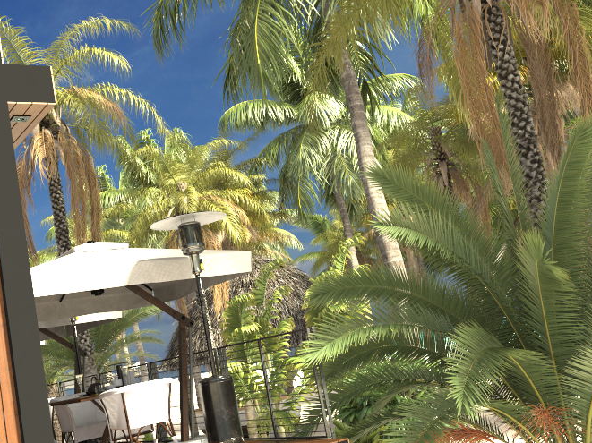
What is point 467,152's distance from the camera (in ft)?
73.3

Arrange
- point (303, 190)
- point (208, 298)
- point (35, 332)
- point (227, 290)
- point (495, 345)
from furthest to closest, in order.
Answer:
1. point (303, 190)
2. point (208, 298)
3. point (227, 290)
4. point (495, 345)
5. point (35, 332)

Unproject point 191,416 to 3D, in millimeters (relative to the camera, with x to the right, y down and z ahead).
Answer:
(-1128, 2100, 8525)

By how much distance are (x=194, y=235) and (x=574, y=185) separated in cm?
339

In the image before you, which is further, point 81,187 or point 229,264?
point 81,187

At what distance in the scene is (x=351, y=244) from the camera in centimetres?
1717

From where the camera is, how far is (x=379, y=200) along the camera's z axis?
15380 millimetres

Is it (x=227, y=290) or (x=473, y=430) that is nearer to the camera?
(x=473, y=430)

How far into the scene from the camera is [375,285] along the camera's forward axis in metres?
8.55

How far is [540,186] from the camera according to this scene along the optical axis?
10.2 m

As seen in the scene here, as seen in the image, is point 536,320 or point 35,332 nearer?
point 35,332

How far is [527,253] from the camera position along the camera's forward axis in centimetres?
672

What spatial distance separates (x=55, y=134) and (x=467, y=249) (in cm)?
1718

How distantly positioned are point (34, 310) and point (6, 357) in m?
0.37

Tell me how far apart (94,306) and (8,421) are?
4.12 meters

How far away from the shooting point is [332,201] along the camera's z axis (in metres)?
35.7

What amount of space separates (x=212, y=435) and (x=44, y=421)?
1733 millimetres

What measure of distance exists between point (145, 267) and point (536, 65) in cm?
674

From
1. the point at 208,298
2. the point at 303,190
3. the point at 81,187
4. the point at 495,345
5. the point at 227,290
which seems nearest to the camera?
the point at 495,345

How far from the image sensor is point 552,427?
295 inches

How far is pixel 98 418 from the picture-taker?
28.8 feet

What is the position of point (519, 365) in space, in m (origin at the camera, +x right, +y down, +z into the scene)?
(1.98, 1.28, 7.09)

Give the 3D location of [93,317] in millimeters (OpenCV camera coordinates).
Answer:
(-2671, 1264, 10434)
